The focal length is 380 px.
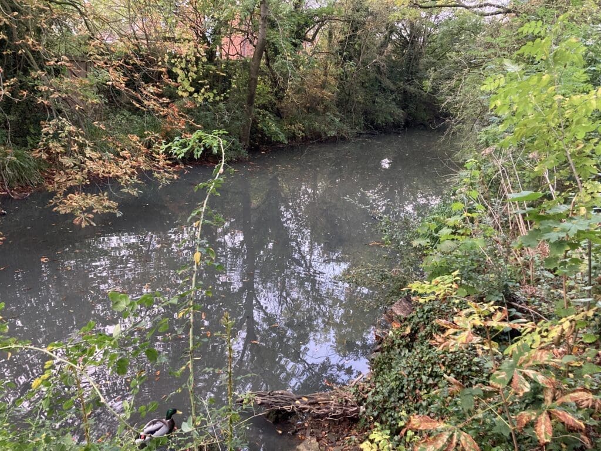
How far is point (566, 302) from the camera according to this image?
171 cm

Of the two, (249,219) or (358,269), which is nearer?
(358,269)

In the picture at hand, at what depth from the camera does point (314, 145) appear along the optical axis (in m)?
15.0

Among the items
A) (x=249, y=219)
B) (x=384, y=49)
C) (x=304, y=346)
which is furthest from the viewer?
(x=384, y=49)

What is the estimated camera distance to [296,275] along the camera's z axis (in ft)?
18.3

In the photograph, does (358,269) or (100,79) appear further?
(100,79)

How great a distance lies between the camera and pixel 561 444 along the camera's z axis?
4.58ft

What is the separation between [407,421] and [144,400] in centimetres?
219

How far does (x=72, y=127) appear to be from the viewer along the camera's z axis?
15.0 ft

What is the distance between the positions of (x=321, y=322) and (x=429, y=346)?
74.8 inches

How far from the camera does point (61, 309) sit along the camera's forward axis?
4.38 m

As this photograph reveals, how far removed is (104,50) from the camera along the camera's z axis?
17.4 ft

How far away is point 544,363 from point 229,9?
36.7 ft

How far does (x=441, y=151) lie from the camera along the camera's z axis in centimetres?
1504

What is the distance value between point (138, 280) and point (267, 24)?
32.3 feet

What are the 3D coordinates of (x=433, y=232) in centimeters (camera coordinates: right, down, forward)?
(164, 9, 468)

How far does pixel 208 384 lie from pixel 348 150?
40.7ft

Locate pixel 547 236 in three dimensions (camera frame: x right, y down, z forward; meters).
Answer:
(0.87, 0.04, 1.35)

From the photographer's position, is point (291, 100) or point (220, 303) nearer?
point (220, 303)

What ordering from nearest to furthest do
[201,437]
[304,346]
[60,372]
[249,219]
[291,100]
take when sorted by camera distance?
[60,372] → [201,437] → [304,346] → [249,219] → [291,100]

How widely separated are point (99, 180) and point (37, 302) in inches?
205

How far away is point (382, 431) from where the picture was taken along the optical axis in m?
2.38

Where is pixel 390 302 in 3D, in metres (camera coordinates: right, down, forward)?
(1.00, 0.85, 4.23)
